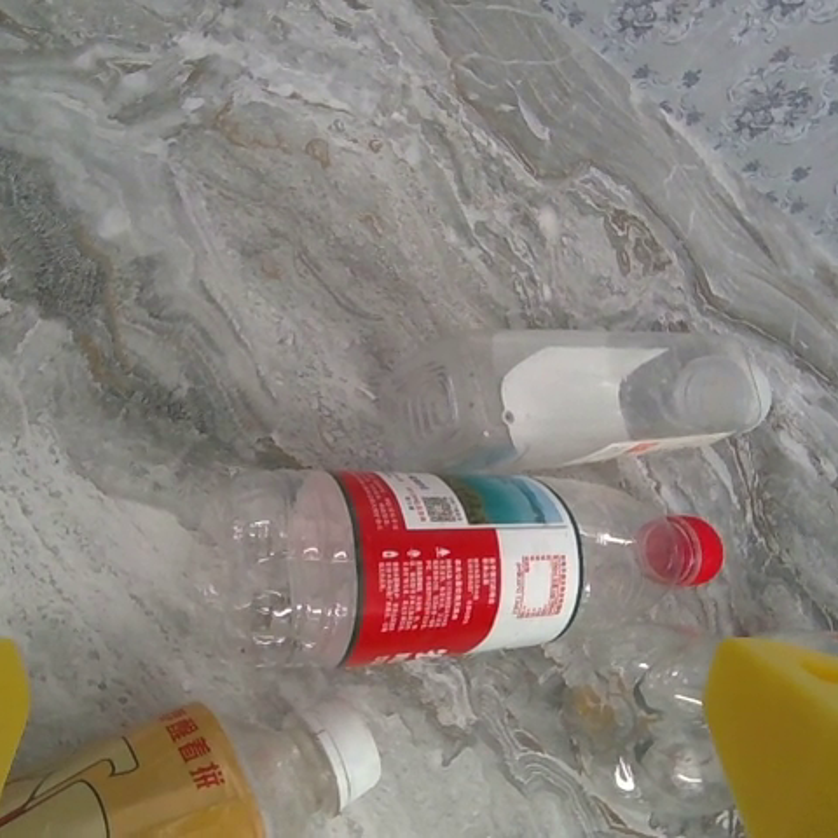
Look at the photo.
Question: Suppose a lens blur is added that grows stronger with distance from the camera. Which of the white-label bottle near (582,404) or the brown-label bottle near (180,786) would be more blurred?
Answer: the white-label bottle

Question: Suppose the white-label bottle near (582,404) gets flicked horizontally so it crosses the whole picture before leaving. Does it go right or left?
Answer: left

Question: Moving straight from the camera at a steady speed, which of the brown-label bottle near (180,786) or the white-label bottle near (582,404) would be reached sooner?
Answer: the brown-label bottle

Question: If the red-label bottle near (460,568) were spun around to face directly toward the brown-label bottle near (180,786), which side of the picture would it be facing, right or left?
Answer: left

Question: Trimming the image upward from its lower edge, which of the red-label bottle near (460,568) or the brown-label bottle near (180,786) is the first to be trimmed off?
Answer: the brown-label bottle

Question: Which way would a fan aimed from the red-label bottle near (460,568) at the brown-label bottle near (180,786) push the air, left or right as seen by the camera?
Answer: left

